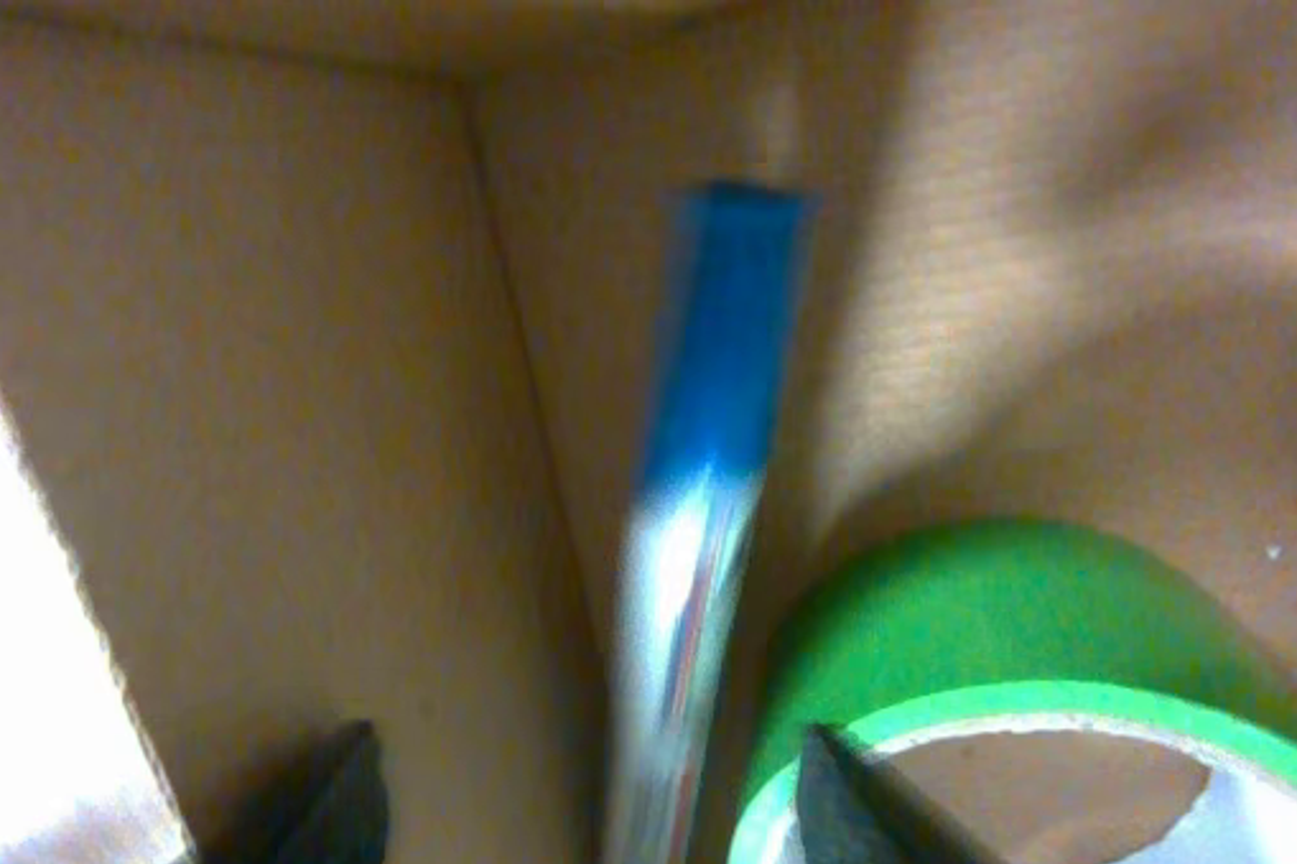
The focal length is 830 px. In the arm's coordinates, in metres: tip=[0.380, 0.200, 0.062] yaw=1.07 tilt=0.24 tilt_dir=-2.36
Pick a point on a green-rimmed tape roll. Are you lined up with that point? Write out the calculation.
Green-rimmed tape roll: pixel (1002, 625)
Spot straight below the gripper: (685, 506)
Gap right in the picture ≈ 0.051 m
Gap up in the picture ≈ 0.000 m
Picture right, in the arm's axes = (cos(yaw), sin(yaw)) = (cos(1.07), sin(1.07)) = (0.480, 0.877)
Picture up, in the arm's axes = (-sin(yaw), cos(yaw)) = (-0.877, 0.480)
Move = gap right × picture right + gap up × picture up = 0.051 × (0.480, 0.877) + 0.000 × (-0.877, 0.480) = (0.024, 0.045) m
Target = tip + move = (0.380, 0.200) + (0.024, 0.045) = (0.404, 0.245) m
Distance to move = √(0.024² + 0.045²) = 0.051 m
Lined up (within 0.02 m)? 0.051 ≥ 0.02, so no
